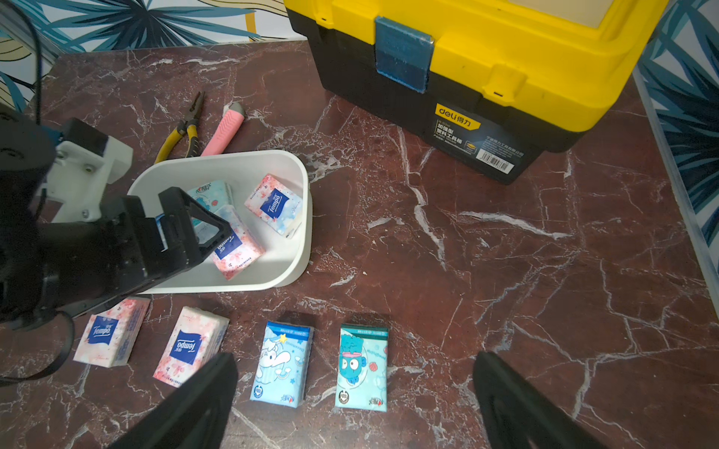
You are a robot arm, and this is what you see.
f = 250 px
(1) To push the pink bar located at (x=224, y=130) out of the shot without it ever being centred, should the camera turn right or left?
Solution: right
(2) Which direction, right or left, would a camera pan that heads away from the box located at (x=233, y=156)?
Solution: right
